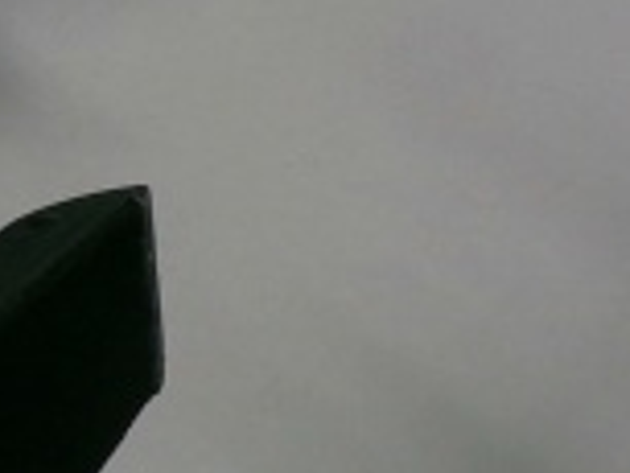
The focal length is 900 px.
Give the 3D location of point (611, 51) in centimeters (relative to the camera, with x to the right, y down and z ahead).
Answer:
(7.8, -4.9, 22.4)

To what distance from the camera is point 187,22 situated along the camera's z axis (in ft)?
0.983

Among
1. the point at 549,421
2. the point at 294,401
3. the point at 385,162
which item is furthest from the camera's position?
the point at 385,162

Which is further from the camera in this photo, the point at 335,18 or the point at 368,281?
the point at 335,18

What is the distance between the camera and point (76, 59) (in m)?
0.310

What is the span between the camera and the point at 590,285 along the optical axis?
0.188 meters

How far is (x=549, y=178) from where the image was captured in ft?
0.684

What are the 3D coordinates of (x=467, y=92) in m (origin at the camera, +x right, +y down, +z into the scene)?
(0.041, -0.038, 0.235)

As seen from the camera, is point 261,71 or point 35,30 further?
point 35,30

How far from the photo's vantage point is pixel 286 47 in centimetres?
27.4

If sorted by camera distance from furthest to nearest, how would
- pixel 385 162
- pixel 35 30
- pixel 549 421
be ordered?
pixel 35 30
pixel 385 162
pixel 549 421

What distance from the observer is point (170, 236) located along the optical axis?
24.5 cm

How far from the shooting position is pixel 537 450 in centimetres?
17.4

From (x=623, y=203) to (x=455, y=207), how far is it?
41 millimetres

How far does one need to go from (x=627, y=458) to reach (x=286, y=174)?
0.117m

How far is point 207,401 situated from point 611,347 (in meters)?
0.090

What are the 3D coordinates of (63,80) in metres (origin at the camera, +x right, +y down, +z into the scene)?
(-0.079, -0.051, 0.305)

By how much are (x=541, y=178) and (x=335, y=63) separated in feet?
0.262

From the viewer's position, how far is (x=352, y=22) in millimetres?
270

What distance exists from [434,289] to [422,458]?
39 mm

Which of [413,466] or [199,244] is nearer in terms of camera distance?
[413,466]

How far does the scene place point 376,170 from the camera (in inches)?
9.11

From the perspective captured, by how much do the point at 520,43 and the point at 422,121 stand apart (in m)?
0.036
